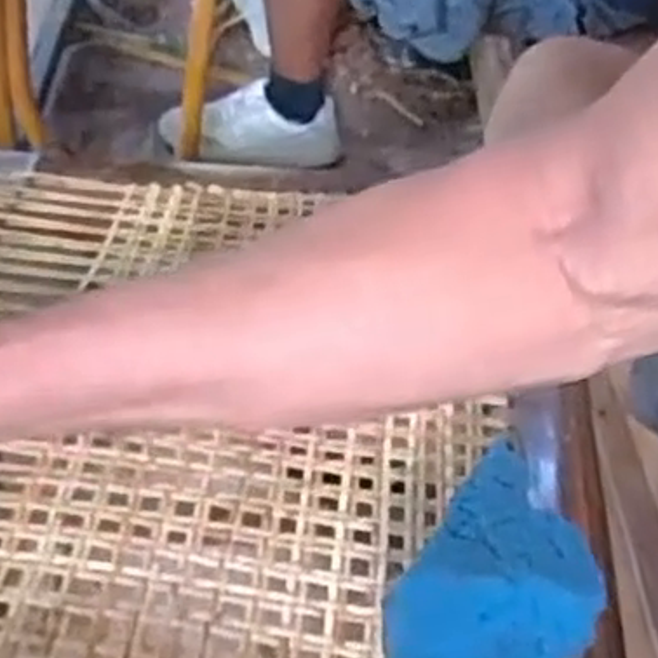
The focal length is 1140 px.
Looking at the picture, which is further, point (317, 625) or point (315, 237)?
point (317, 625)

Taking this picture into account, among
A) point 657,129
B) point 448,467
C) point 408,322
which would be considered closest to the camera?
point 657,129

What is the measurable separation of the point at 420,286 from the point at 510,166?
0.051 m

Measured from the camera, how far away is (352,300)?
1.267ft

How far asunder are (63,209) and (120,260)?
0.201ft

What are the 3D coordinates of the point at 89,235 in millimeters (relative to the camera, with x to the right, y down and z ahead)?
(-136, -53, 643)

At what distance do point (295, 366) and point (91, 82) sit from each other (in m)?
1.391

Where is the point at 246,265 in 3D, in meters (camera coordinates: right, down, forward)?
(-0.030, -0.023, 0.407)

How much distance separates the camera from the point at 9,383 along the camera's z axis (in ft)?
1.316

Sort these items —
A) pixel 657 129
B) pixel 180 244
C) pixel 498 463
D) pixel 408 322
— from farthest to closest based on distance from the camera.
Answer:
pixel 180 244 > pixel 498 463 > pixel 408 322 > pixel 657 129

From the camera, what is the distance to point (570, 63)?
0.692 m

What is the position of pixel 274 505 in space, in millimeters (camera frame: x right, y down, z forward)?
(-24, 75, 493)

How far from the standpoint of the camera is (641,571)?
0.828 metres

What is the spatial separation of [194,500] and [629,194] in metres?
0.237

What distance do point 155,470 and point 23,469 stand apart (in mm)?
57

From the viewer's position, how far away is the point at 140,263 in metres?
0.628

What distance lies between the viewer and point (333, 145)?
5.033 feet

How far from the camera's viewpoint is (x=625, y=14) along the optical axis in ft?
4.108

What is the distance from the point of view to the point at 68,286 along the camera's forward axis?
612 mm

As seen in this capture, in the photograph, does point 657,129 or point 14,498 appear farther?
point 14,498

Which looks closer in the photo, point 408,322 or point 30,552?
point 408,322

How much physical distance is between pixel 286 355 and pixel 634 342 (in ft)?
0.388

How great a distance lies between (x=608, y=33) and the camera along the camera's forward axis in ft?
4.120
